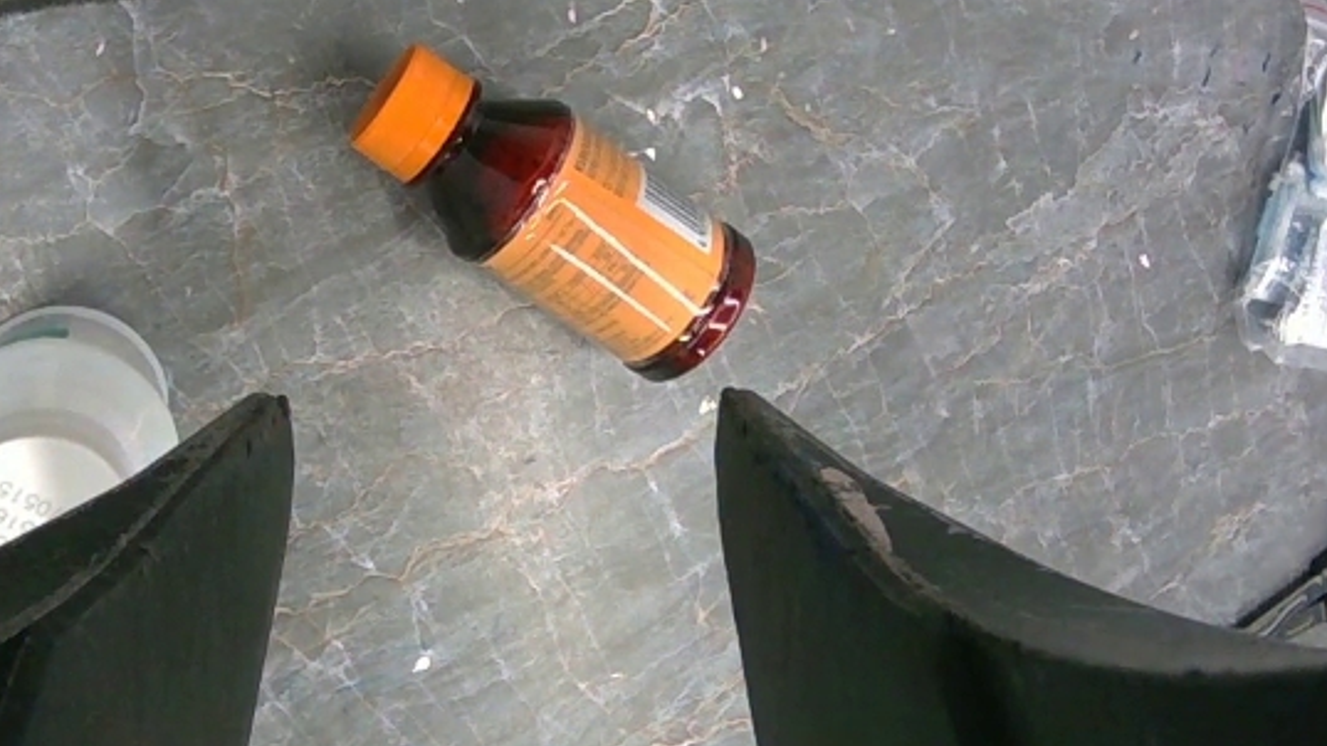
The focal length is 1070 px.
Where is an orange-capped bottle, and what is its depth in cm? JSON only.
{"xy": [559, 213], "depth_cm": 24.1}
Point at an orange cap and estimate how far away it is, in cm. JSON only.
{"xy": [413, 114], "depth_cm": 23.7}
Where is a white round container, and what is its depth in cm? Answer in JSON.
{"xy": [48, 423], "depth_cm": 16.7}
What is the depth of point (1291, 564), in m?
0.395
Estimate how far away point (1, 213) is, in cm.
24.4
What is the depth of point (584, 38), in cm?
28.4
